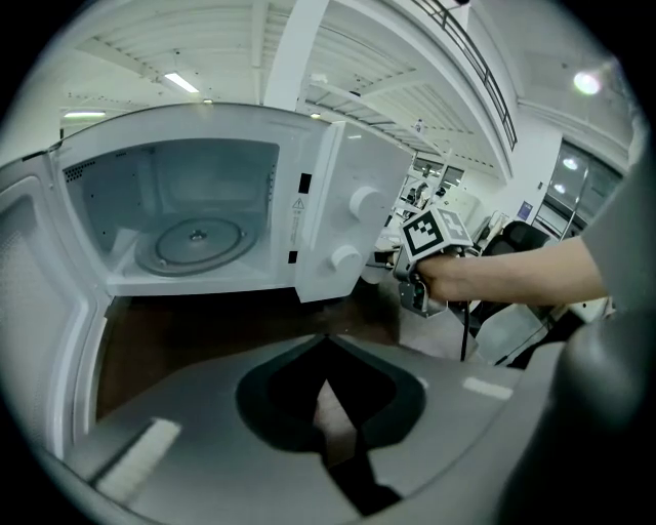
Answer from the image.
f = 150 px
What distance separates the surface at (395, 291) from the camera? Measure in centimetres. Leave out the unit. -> 33.5
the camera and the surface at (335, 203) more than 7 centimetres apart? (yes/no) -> yes
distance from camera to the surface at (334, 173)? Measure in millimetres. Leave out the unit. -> 138
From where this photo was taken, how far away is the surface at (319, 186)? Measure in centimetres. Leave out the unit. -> 15.2
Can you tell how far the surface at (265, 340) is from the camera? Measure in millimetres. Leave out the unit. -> 184
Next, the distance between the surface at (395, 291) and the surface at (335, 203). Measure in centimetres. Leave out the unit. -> 26.5
